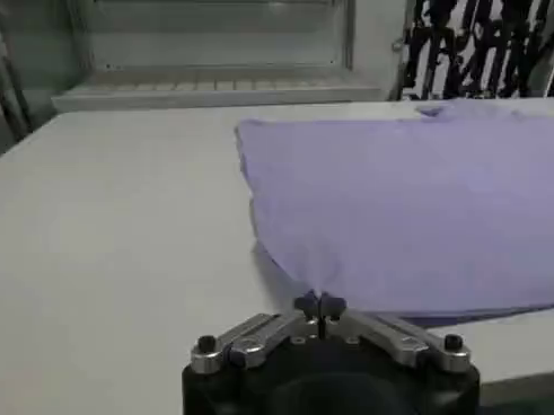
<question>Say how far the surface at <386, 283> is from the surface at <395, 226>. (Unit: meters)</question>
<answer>0.081</answer>
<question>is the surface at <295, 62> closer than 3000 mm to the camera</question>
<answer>Yep</answer>
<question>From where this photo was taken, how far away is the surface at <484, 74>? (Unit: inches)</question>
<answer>50.0</answer>
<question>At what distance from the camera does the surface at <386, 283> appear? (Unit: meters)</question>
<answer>0.274</answer>
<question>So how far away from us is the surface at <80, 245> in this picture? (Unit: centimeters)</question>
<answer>32.2</answer>
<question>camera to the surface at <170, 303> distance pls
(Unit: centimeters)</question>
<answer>26.2</answer>
